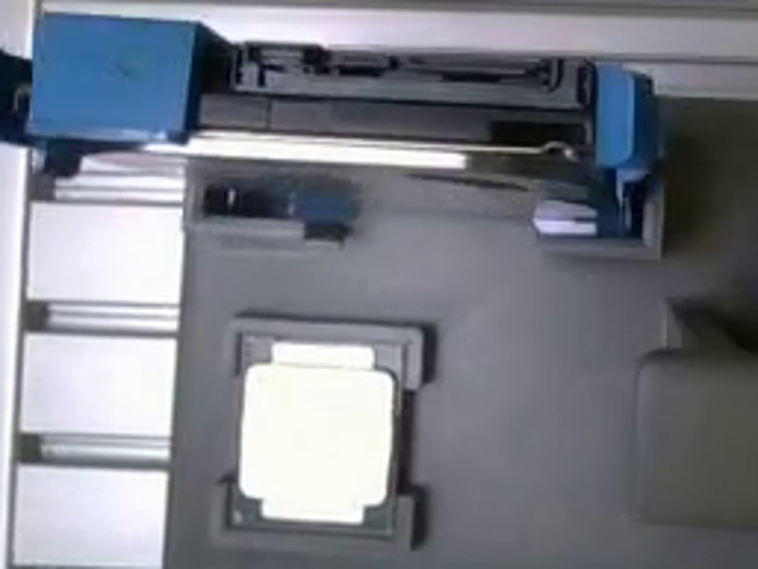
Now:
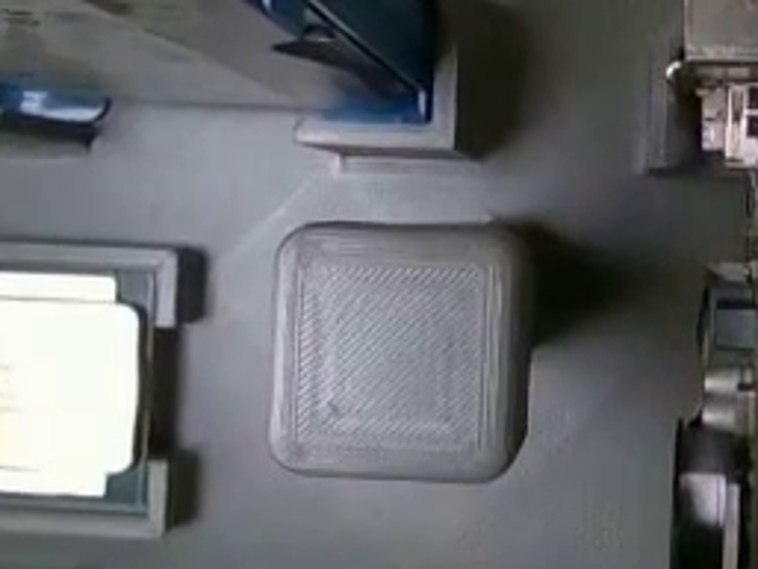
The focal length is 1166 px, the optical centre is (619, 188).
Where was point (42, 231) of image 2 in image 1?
[310, 311]
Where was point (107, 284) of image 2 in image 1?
[366, 354]
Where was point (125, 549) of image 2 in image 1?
[374, 565]
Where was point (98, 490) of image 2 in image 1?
[358, 519]
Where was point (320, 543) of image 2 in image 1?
[526, 563]
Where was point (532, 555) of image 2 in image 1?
out of view
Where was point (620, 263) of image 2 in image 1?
out of view
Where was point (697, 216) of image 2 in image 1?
out of view
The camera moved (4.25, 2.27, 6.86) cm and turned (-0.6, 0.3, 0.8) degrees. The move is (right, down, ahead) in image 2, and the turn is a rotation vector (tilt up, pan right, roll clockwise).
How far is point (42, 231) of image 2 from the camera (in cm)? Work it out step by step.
In image 1: (310, 311)
Lens distortion: small
With the camera's turn undone = (310, 311) rotated by (0.6, -0.3, -0.8) degrees = (305, 303)
Parallax in x = 305 − 42 = 263 px
Pixels from centre = 305 − 619 = -314 px
Depth = (focal length × move right − pixels from centre × move ahead) ÷ parallax = (1166 × 4.25 − (-314) × 6.86) ÷ 263 = (4955.5 − (-2154.04)) ÷ 263 = 7109.54 ÷ 263 = 27.0 cm
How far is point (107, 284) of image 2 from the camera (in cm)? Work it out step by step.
In image 1: (366, 354)
Lens distortion: small
With the camera's turn undone = (366, 354) rotated by (0.6, -0.3, -0.8) degrees = (362, 345)
Parallax in x = 362 − 107 = 255 px
Pixels from centre = 362 − 619 = -257 px
Depth = (focal length × move right − pixels from centre × move ahead) ÷ parallax = (1166 × 4.25 − (-257) × 6.86) ÷ 255 = (4955.5 − (-1763.02)) ÷ 255 = 6718.52 ÷ 255 = 26.3 cm
